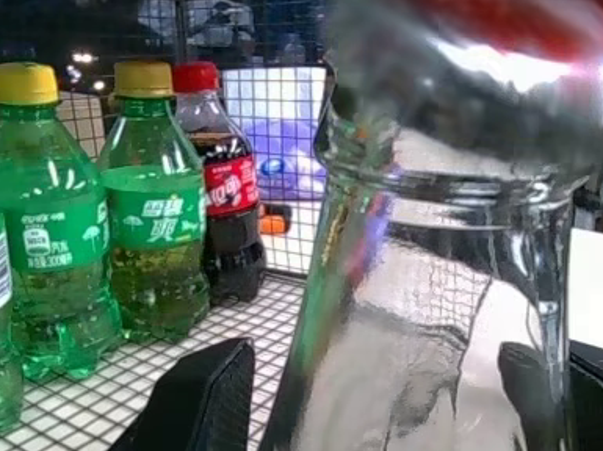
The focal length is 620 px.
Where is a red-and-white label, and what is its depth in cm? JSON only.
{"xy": [232, 187], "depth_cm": 40.2}
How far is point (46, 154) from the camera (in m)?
0.297
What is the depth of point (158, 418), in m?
0.076
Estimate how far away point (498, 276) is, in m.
0.074
